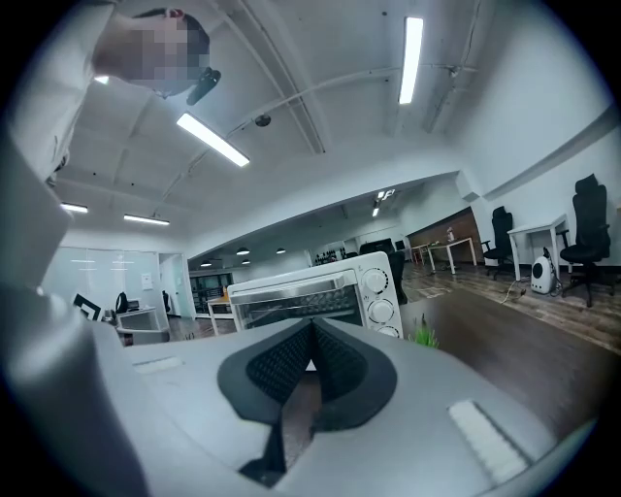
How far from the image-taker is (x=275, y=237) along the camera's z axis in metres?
4.547

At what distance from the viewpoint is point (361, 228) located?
13.732 ft

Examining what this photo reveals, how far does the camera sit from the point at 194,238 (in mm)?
3946

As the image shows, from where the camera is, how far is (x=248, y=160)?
2.025m

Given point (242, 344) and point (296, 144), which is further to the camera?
point (296, 144)

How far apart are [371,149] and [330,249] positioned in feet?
9.260

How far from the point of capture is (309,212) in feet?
9.849

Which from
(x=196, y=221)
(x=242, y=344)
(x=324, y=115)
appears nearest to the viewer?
(x=242, y=344)

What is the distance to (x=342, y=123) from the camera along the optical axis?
225.2 centimetres

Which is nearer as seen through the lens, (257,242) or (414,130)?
(414,130)

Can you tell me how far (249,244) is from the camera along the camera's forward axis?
4.676 meters

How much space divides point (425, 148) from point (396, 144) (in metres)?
0.616

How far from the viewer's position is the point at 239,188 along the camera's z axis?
336.9cm

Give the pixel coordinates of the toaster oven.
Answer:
(315, 296)

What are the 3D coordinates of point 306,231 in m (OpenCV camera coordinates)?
(-0.183, -0.450, 4.474)

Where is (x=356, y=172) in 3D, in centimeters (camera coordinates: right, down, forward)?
(88.7, -147.2, 267.7)

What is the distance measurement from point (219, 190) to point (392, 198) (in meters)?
5.026

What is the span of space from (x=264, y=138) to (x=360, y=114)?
1.832 m
